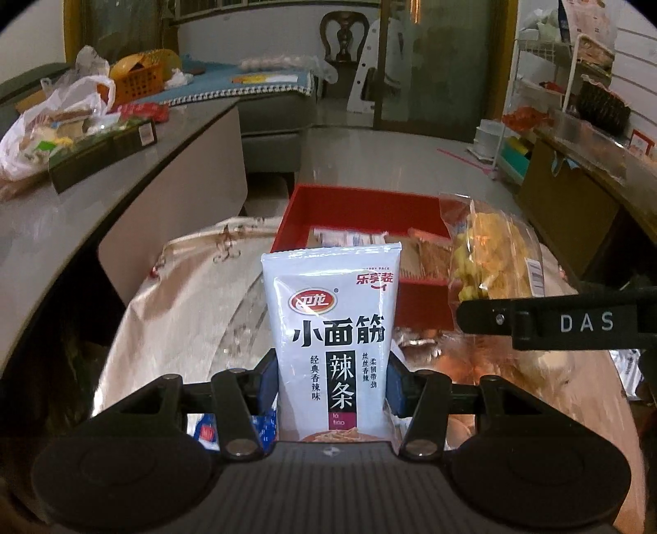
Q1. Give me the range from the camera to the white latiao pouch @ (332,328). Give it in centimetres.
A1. About 13.5 cm

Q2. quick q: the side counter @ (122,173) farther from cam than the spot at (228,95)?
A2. No

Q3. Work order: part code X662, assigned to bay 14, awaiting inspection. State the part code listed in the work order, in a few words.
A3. X662

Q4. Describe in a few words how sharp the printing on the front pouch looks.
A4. sharp and readable

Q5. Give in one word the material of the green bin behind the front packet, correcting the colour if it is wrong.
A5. Red

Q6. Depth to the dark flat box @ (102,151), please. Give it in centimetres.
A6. About 32.1 cm

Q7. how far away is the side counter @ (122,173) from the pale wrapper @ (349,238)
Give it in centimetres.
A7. About 32.6 cm

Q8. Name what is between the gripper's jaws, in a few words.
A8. a white snack pouch

